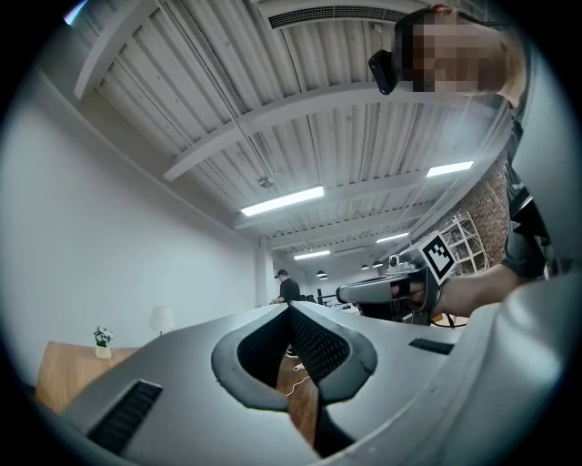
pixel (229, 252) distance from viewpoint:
2.57 m
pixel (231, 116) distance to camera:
0.89 m
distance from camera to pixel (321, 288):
4.17 m
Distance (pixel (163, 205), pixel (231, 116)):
1.43 m
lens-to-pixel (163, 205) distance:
1.41 m
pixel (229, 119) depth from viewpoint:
1.17 m
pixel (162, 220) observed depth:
1.38 m
